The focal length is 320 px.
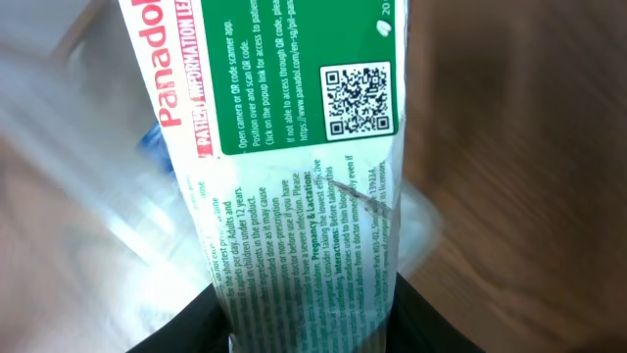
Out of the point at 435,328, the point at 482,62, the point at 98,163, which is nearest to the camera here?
the point at 435,328

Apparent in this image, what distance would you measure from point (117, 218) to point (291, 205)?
28.4 centimetres

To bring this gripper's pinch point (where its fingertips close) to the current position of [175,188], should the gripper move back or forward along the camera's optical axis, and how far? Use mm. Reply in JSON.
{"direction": "forward", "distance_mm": 187}

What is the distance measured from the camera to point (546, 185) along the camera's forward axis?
26.7 centimetres

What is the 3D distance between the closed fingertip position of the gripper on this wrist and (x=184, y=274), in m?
0.231

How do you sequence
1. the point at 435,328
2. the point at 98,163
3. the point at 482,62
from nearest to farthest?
the point at 435,328 < the point at 482,62 < the point at 98,163

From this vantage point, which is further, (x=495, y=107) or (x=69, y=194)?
(x=69, y=194)

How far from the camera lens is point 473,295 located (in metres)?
0.278

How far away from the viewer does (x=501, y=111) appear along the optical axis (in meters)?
0.263

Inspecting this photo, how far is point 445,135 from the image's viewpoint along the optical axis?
0.267 m

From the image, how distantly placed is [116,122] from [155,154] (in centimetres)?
4.5

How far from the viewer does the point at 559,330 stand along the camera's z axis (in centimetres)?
27.7

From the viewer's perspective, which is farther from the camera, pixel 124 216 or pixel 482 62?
pixel 124 216

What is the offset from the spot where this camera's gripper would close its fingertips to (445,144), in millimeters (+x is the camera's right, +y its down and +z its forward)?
(114, -61, 173)

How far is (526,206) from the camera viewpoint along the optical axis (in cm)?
26.9

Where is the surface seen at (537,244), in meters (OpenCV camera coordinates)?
(0.195, 0.060, 0.271)

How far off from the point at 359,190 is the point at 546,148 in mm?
277

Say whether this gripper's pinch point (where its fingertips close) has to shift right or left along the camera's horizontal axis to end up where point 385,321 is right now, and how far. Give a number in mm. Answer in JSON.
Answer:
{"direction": "right", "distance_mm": 17}

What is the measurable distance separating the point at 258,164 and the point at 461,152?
0.816ft

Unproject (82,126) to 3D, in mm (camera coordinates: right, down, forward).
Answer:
(-203, -43, 281)

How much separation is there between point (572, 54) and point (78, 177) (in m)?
0.436

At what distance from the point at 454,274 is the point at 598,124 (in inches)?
6.76

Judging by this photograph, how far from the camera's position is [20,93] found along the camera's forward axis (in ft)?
0.921

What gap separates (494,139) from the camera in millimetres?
266

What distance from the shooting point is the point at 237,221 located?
0.210 ft

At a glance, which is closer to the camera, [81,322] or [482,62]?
[482,62]

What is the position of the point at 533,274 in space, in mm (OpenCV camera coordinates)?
(194, 86, 274)
